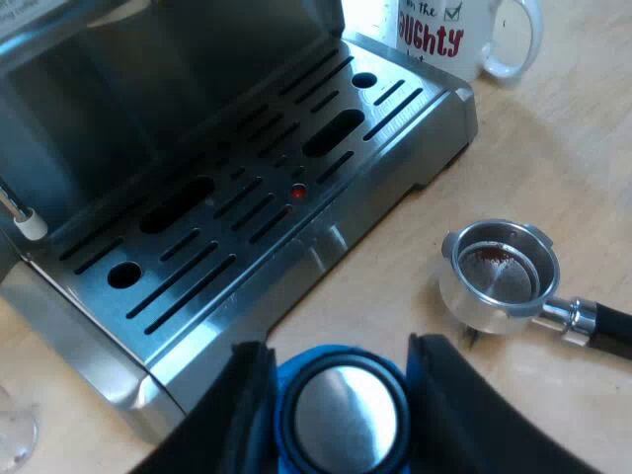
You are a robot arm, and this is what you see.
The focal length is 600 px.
greater camera distance (the spot at (569, 314), the blue tamper at (345, 409))	spot at (569, 314)
camera range to the spot at (419, 163) (inches)	16
the spot at (483, 375) depth estimate (inches)	14
the spot at (312, 90) depth (from camera) (inches)	17
the spot at (93, 218) distance from lens (inches)	15
depth of the spot at (363, 331) (inches)	15
estimated depth of the spot at (83, 334) (inches)	13
